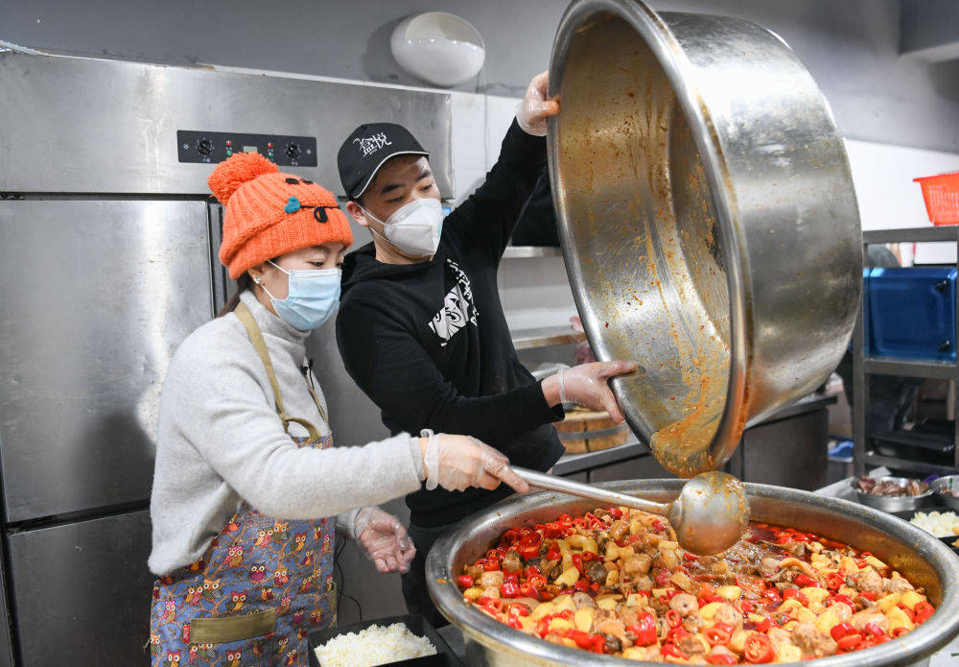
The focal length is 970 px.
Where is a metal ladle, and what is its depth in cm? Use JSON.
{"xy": [688, 513], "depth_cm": 149.7}
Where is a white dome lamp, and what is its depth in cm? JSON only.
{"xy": [438, 48], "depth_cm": 295.2}
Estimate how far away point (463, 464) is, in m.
1.479
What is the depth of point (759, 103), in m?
1.189
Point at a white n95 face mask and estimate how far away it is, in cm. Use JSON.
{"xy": [413, 226], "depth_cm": 198.0}
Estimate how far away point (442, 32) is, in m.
2.969
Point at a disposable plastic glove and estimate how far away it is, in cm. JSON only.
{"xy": [466, 464], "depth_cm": 147.9}
